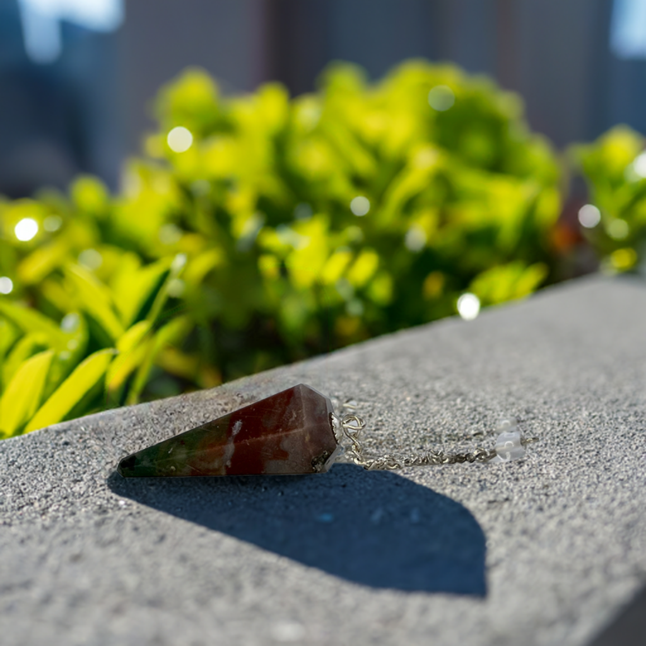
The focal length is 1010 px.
the clear glass bead at [509, 441] observed depth: 19.5 centimetres
the spot at pixel [280, 553] observed depth: 16.4 centimetres
the green and red stone at [248, 441] observed depth: 18.5 centimetres
